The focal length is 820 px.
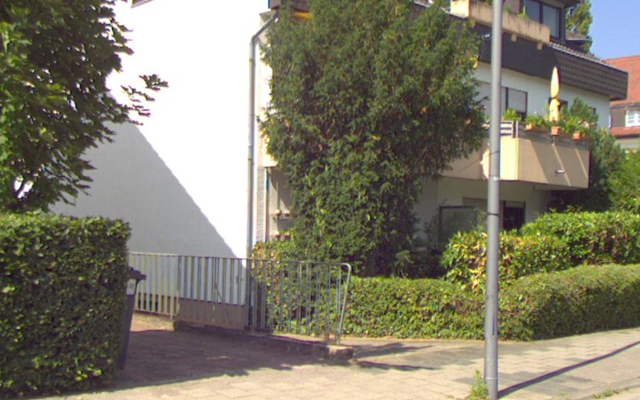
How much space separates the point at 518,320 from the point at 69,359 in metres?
7.23

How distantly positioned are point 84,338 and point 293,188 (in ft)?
26.0

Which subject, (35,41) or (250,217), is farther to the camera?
(250,217)

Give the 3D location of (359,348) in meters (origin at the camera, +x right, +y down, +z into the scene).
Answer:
(0.53, 1.94, 11.08)

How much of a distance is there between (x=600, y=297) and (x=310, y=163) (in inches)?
202

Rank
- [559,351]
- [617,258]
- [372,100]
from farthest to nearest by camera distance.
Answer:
[617,258], [372,100], [559,351]

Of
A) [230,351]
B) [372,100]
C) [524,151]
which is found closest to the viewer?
[230,351]

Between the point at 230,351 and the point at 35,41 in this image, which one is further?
the point at 230,351

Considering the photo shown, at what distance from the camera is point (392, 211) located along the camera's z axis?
46.0 ft

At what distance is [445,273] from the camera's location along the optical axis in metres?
14.4

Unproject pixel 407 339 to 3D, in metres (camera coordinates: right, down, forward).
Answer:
(1.30, 2.01, 12.25)

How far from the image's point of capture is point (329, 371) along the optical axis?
28.6 ft

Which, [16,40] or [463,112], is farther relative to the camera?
[463,112]

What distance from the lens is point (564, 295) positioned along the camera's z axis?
12.6 metres

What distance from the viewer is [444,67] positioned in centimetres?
1382

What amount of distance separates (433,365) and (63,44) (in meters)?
5.28

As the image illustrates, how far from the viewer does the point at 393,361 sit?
9.61 metres

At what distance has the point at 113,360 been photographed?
8.14 metres

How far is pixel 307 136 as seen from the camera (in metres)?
13.9

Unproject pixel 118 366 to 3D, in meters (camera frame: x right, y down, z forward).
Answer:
(-1.87, 1.49, 7.39)

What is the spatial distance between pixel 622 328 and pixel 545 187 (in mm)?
9624

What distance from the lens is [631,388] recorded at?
29.2ft

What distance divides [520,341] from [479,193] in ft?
29.8
